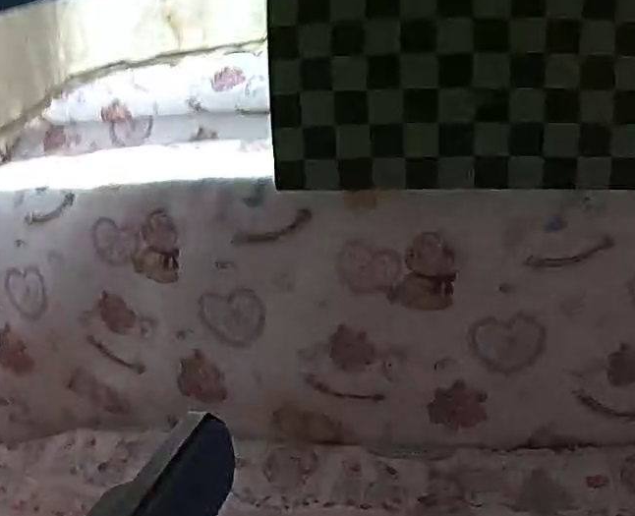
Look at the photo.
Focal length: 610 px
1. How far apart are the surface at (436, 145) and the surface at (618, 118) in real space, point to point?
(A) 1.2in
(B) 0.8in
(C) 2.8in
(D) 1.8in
C
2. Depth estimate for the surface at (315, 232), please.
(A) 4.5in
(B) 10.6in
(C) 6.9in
B
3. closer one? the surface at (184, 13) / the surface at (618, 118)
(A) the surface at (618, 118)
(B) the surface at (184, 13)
A
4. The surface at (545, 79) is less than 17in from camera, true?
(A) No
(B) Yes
B
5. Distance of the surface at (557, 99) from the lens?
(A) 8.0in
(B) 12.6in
A
